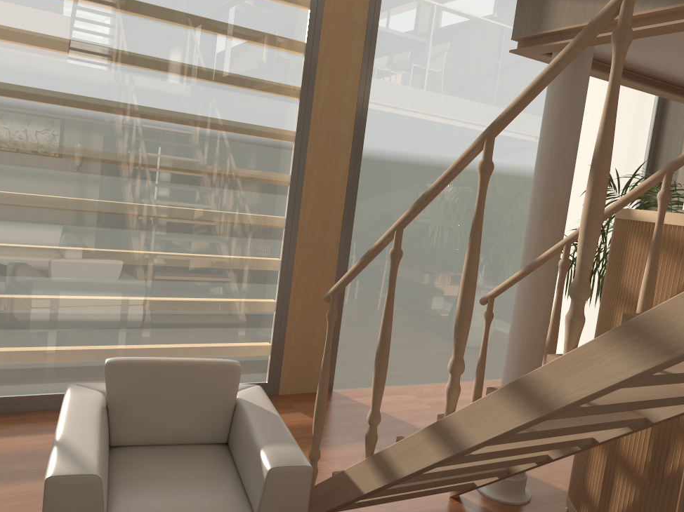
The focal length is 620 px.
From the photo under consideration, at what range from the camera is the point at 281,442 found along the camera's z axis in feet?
7.85

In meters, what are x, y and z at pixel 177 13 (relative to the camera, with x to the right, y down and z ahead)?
(-1.02, -1.50, 3.84)

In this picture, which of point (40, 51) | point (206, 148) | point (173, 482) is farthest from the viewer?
point (206, 148)

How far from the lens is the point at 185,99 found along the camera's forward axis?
3.95 metres

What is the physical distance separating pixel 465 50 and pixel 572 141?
2.07m

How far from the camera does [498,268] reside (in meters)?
5.53

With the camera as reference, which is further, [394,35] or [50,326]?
[394,35]

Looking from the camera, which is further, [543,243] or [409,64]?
[409,64]

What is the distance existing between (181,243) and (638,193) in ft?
9.01

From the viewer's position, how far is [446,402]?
203 centimetres

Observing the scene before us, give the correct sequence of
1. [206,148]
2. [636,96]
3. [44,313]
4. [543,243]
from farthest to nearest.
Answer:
[636,96] > [206,148] > [44,313] > [543,243]

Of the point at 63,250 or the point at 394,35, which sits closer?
the point at 63,250

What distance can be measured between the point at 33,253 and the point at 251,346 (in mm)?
1556

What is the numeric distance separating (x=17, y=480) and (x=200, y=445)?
3.31 ft

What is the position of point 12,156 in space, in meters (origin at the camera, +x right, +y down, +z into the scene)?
(-1.87, -0.57, 3.52)

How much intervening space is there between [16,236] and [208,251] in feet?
3.77

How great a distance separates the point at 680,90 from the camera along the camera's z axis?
4.00 metres

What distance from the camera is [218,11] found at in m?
3.96

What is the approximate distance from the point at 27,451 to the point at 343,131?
285 cm

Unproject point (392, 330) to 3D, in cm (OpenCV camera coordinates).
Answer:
(41, 61, 506)

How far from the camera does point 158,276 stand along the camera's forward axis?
4.04 metres

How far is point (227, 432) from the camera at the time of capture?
2.75 m

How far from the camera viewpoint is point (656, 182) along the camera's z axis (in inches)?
96.2
